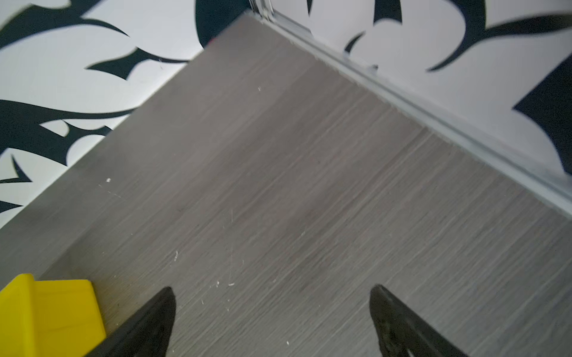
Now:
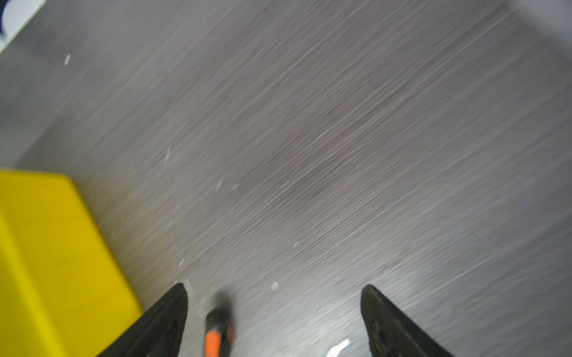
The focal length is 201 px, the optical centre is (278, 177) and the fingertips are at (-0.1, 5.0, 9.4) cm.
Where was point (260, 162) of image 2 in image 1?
[253, 260]
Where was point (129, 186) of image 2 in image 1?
[141, 286]
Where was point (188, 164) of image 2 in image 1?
[193, 263]
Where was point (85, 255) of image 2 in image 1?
out of view
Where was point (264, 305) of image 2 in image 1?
out of view
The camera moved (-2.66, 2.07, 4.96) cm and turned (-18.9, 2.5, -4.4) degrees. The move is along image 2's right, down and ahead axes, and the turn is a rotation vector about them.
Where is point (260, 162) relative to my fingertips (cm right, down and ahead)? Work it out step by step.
In image 1: (253, 260)
Lens distortion: small, but non-square pixels can throw off triangulation
Estimated depth ≈ 20.3 cm
Right of the camera = (x - centre x) · depth / focal length = (260 - 278) · 20.3 / 201 = -1.8 cm
Down from the camera = (y - centre y) · depth / focal length = (162 - 177) · 20.3 / 201 = -1.5 cm
From the fingertips = (right, down, depth) - fingertips = (-1.8, -1.5, 20.3) - (-0.1, 5.0, 9.4) = (-1.7, -6.5, 10.9) cm
If I closed now, would that point be between the fingertips? no
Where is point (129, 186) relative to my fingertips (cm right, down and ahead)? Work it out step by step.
In image 1: (141, 286)
Lens distortion: small, but non-square pixels can throw off triangulation
Estimated depth ≈ 23.9 cm
Right of the camera = (x - centre x) · depth / focal length = (129 - 278) · 23.9 / 201 = -17.7 cm
Down from the camera = (y - centre y) · depth / focal length = (186 - 177) · 23.9 / 201 = 1.1 cm
From the fingertips = (right, down, depth) - fingertips = (-17.7, 1.1, 23.9) - (-0.1, 5.0, 9.4) = (-17.6, -3.9, 14.5) cm
If I closed now, would that point be between the fingertips? no
